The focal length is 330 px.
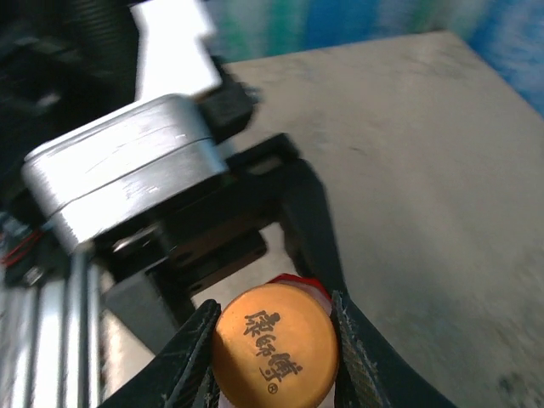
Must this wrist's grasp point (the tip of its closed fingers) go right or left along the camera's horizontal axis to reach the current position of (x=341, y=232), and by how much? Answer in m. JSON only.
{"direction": "right", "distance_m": 0.087}

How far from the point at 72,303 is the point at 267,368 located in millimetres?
377

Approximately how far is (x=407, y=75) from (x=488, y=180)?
0.246m

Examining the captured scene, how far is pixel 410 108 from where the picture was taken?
554mm

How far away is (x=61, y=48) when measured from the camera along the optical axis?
5.62 inches

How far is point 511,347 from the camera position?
0.354 m

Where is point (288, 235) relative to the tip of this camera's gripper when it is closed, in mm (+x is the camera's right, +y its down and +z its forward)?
(6, -17, 56)

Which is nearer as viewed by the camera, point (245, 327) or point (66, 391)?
point (245, 327)

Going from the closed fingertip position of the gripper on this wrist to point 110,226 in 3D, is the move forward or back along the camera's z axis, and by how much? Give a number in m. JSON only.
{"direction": "back", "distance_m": 0.020}

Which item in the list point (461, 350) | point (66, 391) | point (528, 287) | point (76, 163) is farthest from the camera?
point (528, 287)

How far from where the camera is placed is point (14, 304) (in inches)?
14.29

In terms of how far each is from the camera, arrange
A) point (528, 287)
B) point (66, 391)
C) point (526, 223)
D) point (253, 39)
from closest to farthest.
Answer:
1. point (66, 391)
2. point (528, 287)
3. point (526, 223)
4. point (253, 39)

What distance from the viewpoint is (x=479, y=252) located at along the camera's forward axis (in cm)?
41.4

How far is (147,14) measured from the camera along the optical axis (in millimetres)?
90

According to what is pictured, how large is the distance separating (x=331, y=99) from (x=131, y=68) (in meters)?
0.459

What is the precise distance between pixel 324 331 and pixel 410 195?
425 millimetres

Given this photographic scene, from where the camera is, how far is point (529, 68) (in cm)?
57.7

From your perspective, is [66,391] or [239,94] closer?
[239,94]

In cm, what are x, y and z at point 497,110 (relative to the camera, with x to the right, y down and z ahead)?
(38.3, -15.6, 55.9)

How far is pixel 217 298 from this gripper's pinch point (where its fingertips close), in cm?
29.6

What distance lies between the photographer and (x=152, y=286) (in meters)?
0.126

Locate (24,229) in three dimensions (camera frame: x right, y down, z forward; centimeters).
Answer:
(-30.0, 3.3, 39.9)

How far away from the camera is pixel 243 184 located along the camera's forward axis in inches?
5.54

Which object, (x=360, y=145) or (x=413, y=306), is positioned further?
(x=360, y=145)

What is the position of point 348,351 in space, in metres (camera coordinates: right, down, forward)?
(0.017, 0.033, 0.073)

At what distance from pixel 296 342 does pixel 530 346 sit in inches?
16.15

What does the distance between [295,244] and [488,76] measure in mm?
654
